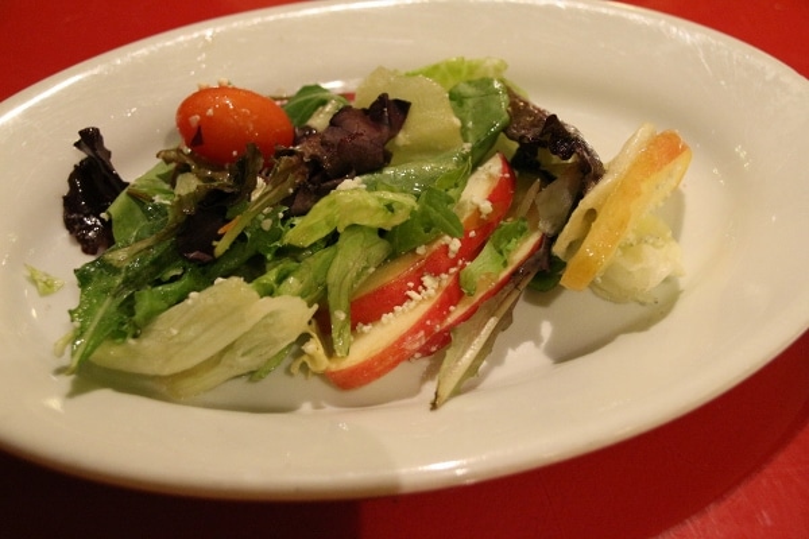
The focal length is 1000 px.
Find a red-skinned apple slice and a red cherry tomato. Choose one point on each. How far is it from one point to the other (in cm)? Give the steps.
Red-skinned apple slice: pixel (440, 251), depth ≈ 23.4 cm
Red cherry tomato: pixel (232, 123), depth ≈ 25.8 cm
Gap in the image plane ≈ 6.3 cm
Depth gap = 25.8 − 23.4 = 2.4 cm
Total distance = √(gap in the image plane² + depth gap²) = √(6.3² + 2.4²) = 6.7 cm
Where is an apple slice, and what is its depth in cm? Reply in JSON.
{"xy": [421, 322], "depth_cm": 22.7}
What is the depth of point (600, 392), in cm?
20.6
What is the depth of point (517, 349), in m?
0.238
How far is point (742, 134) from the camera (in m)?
0.268
